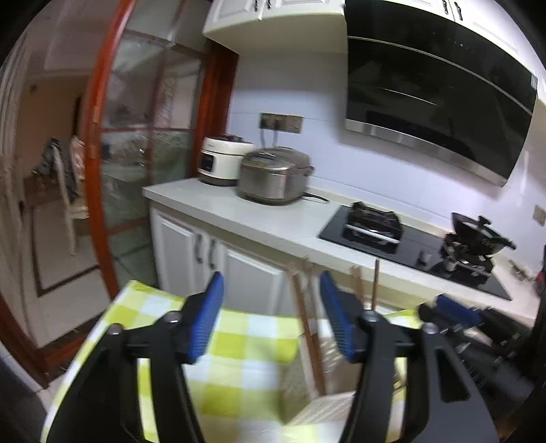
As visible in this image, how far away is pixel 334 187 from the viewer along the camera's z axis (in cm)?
105.3

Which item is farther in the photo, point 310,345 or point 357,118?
point 357,118

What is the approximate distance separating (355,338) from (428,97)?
3.068ft

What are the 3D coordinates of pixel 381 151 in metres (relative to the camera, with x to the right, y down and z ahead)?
(0.534, -0.356, 0.889)

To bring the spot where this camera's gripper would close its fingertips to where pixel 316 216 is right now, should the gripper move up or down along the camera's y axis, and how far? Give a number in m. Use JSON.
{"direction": "up", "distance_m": 0.065}

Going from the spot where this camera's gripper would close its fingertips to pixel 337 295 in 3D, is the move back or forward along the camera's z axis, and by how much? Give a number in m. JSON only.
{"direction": "back", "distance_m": 0.026}

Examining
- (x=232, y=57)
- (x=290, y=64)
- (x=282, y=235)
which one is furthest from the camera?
(x=232, y=57)

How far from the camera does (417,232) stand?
31.26 inches

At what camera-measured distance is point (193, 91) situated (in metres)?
1.043

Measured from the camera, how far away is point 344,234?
2.104 ft

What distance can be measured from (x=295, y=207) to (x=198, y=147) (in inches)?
30.35

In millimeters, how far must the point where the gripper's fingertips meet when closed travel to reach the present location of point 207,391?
261

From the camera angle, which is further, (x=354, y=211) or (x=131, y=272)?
(x=131, y=272)

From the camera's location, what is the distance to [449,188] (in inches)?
30.17

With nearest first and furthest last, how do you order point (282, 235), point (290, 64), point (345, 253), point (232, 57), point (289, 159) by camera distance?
point (345, 253)
point (282, 235)
point (289, 159)
point (290, 64)
point (232, 57)

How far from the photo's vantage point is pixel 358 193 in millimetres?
1005

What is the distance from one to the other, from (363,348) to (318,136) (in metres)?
1.091

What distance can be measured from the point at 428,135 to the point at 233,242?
91.3cm

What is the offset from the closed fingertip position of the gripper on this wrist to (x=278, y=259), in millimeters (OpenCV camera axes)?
(18, 68, 493)

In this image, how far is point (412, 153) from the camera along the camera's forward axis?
0.818 metres

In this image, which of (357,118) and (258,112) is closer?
(357,118)

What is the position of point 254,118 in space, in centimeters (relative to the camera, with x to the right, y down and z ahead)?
(-10.7, -63.2, 113.6)

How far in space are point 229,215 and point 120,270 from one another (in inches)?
32.54

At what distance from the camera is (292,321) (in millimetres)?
411

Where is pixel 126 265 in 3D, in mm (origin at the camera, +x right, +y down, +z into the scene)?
(-844, 239, 987)

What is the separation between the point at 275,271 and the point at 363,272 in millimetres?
272

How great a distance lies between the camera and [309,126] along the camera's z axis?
40.03 inches
